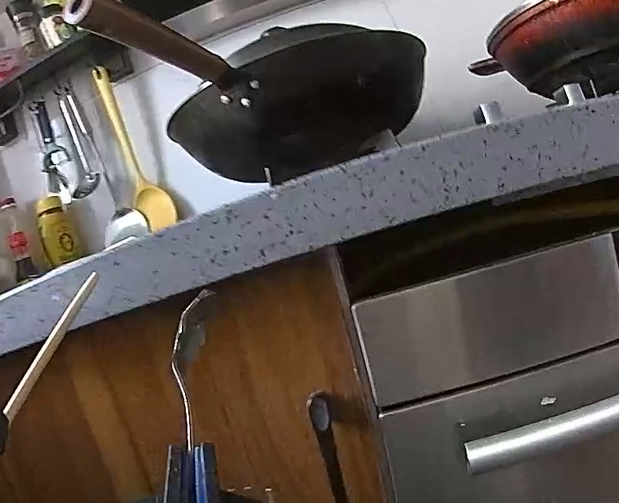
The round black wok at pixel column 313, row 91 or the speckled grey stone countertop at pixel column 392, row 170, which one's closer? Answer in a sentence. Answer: Depth-wise, of the speckled grey stone countertop at pixel column 392, row 170 and the round black wok at pixel column 313, row 91, the nearer is the speckled grey stone countertop.
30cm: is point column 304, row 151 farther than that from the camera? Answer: yes
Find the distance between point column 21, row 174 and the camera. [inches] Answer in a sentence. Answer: The distance from the camera to point column 21, row 174 is 36.2in.
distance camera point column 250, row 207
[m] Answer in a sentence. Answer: From the lens, point column 250, row 207 is about 0.293m away.
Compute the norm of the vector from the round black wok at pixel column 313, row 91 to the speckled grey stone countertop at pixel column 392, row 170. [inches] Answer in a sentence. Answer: The segment joining the round black wok at pixel column 313, row 91 and the speckled grey stone countertop at pixel column 392, row 170 has a length of 10.0in.
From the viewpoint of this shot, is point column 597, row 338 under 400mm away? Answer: yes
